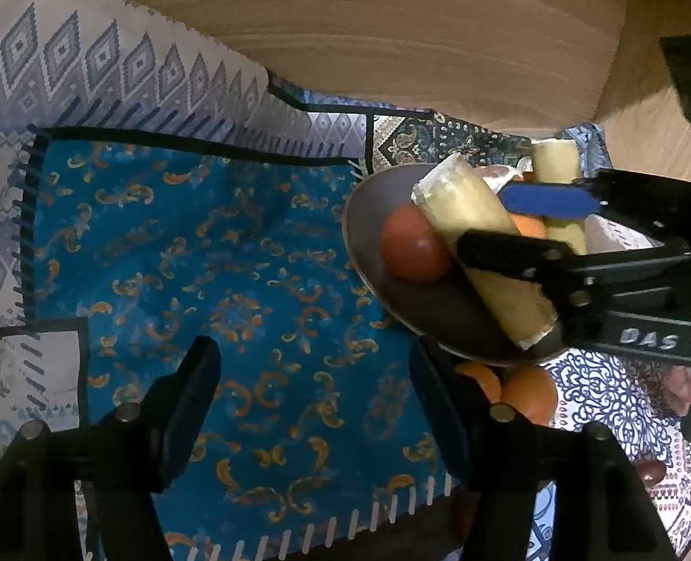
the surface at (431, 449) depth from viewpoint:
16.2 cm
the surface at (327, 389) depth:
17.7 cm
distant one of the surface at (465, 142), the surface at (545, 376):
The surface at (465, 142)
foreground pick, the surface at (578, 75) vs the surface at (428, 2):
The surface at (428, 2)
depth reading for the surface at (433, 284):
21.7 cm
